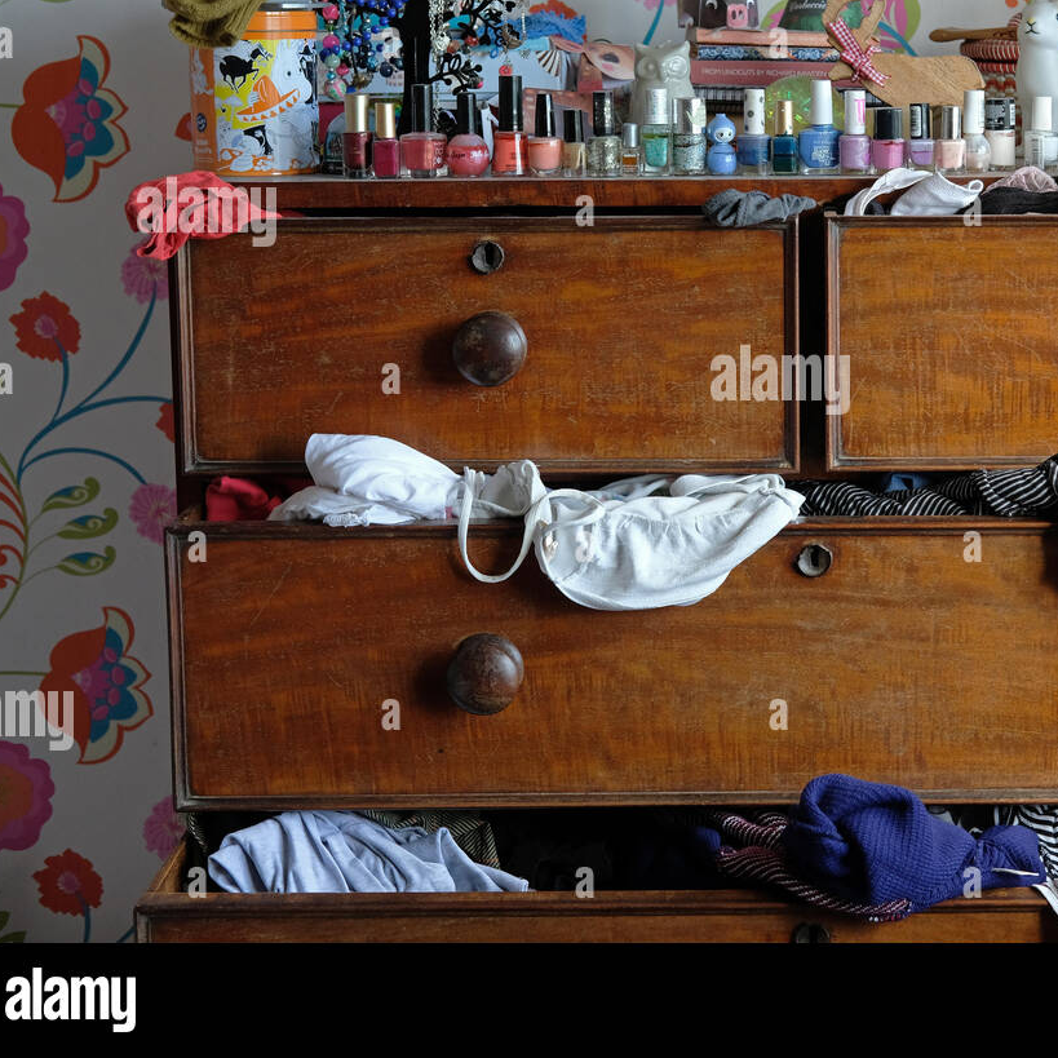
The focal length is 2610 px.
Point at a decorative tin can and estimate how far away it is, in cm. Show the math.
Position in the image: (259, 97)
Edge pixels: (235, 175), (288, 1)
Size in the image = sqrt((288 - 235)^2 + (175 - 1)^2) = 182 px
Actual size: about 15.0 cm
Distance from the camera = focal length * actual size / size in the image = 2610 * 15.0 / 182 = 215.1 cm
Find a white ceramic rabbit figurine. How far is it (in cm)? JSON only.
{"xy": [1050, 61], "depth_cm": 236.8}
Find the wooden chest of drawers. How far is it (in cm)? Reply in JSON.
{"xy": [864, 583], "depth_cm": 204.9}
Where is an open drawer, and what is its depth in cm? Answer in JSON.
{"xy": [770, 916], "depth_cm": 197.3}
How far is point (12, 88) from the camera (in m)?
2.697
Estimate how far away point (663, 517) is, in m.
2.015
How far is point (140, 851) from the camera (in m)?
2.860
